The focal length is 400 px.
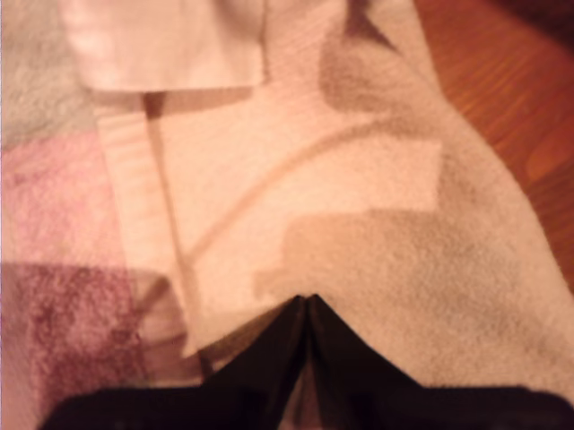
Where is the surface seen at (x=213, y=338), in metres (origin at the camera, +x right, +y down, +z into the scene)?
(-0.027, 0.037, 0.131)

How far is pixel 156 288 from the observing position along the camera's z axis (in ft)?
0.428

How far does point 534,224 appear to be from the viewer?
0.464 ft

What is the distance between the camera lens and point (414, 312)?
0.134 metres

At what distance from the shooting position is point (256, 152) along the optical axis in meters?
0.138

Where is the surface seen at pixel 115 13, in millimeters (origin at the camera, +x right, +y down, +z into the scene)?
(-53, -62, 120)

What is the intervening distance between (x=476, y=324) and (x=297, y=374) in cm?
6.4

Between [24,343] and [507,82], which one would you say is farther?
[507,82]

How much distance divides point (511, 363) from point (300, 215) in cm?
8.5

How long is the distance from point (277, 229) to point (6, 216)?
0.083 meters

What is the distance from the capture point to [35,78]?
0.414ft

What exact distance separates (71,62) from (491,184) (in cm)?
14.3

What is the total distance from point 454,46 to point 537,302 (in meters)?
0.097

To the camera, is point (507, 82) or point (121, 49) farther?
point (507, 82)

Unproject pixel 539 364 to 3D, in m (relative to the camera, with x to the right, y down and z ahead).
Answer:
(0.081, 0.047, 0.136)

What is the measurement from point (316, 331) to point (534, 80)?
5.16 inches

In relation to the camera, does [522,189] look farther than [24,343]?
Yes

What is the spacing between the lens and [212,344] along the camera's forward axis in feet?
0.429

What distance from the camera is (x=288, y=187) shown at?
0.138 meters

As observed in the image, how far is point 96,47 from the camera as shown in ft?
0.393

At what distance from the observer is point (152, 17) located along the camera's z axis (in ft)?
0.407
